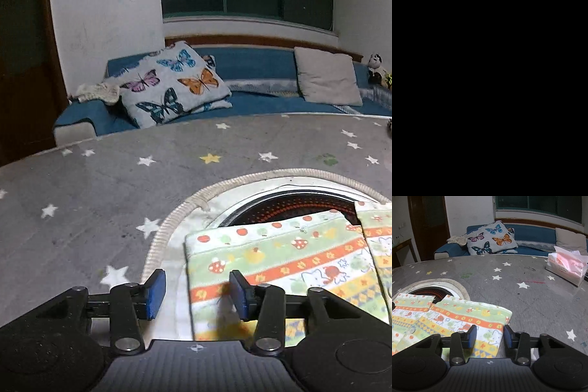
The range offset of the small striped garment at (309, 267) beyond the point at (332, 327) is 0.11 m.
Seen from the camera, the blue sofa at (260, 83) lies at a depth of 1.59 m.
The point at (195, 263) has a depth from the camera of 0.19 m.
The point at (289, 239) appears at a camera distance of 0.20 m.
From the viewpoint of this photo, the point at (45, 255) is 0.19 m away.
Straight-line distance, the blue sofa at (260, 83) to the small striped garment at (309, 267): 1.72 m.
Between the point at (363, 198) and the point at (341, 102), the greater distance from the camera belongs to the point at (341, 102).
